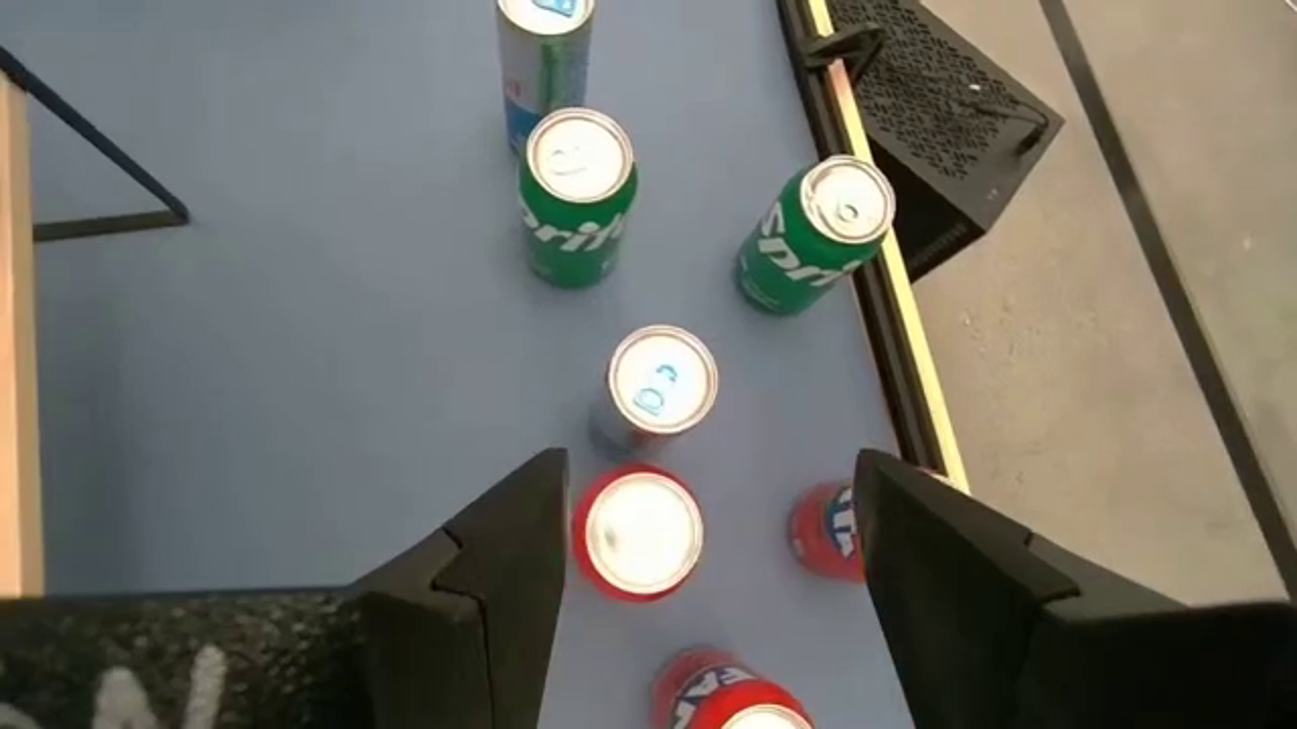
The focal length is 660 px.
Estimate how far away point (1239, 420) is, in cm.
151.9
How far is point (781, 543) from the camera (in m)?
0.422
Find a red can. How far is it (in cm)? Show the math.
Location: (639, 531)
Opposite edges: (591, 580), (685, 486)
Apparent size = sqrt((685 - 591)^2 + (580 - 486)^2) = 133 px
Real size: about 5.9 cm
Distance = focal length * real size / apparent size = 660 * 5.9 / 133 = 29.3 cm
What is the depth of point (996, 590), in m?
0.067
